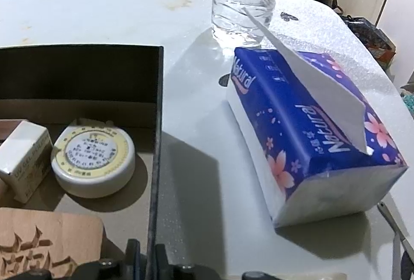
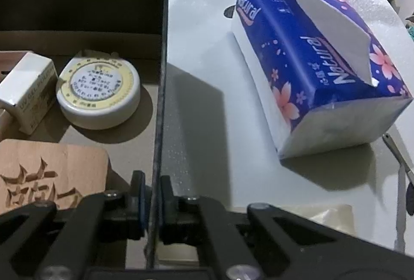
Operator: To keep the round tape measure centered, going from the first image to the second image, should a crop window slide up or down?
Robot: up
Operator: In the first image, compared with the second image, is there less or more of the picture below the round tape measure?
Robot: less
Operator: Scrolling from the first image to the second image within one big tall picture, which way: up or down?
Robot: down
